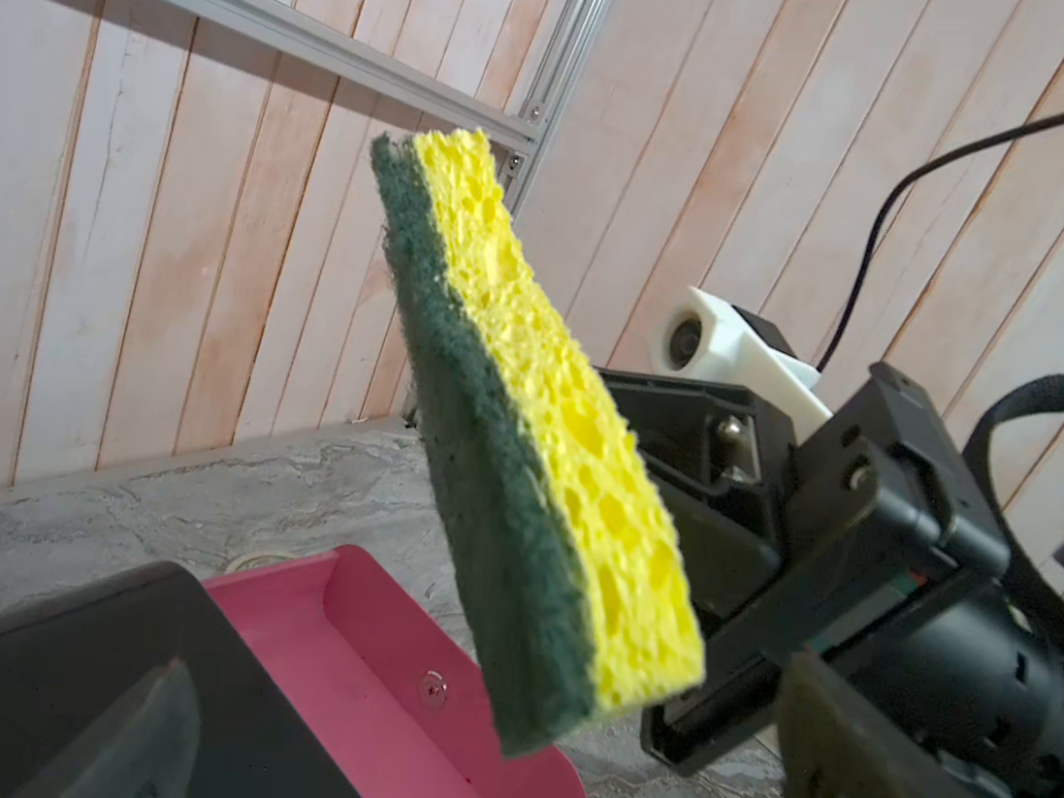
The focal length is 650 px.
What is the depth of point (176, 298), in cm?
55.1
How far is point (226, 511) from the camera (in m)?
0.56
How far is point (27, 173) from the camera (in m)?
0.43
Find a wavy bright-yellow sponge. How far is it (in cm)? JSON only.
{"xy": [600, 653], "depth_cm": 7.4}
